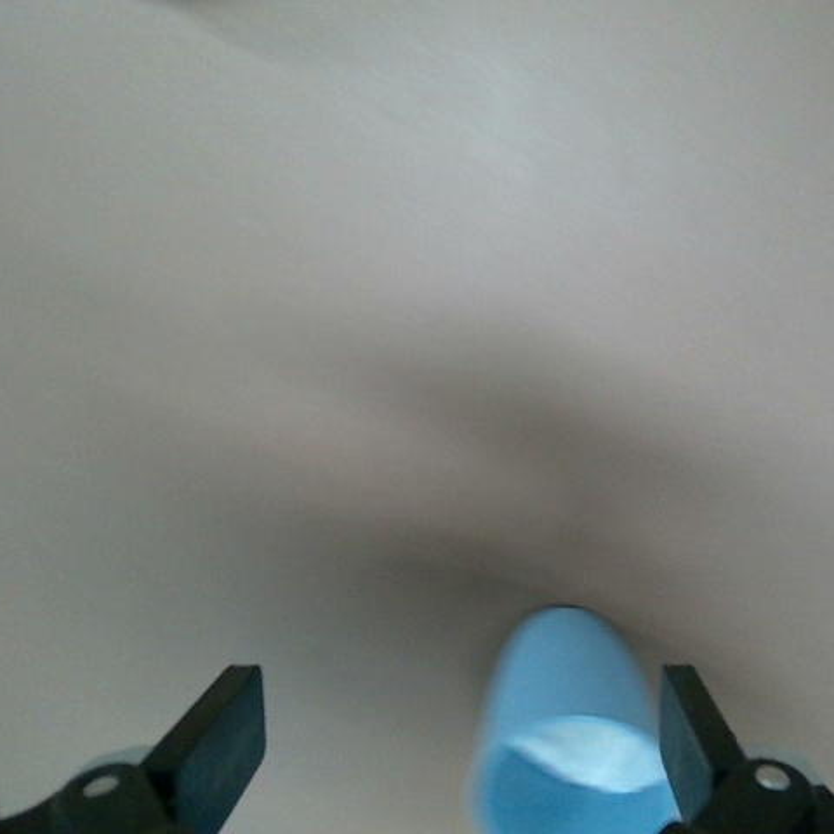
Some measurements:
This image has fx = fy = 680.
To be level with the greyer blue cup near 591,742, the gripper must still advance 5 in.
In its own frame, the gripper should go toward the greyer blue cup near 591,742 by 2 in to the right and 4 in down.
